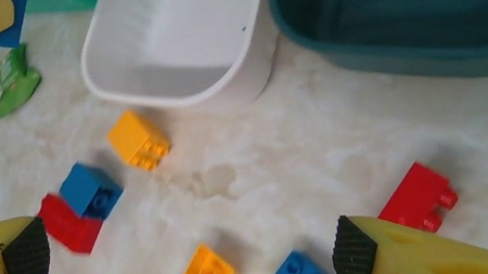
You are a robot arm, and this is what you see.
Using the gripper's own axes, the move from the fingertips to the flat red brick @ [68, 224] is 10.5 centimetres to the left, 20.5 centimetres down and 21.0 centimetres forward.
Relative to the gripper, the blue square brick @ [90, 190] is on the left.
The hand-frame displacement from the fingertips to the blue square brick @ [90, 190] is 8.3 centimetres to the left, 16.8 centimetres down and 21.2 centimetres forward.
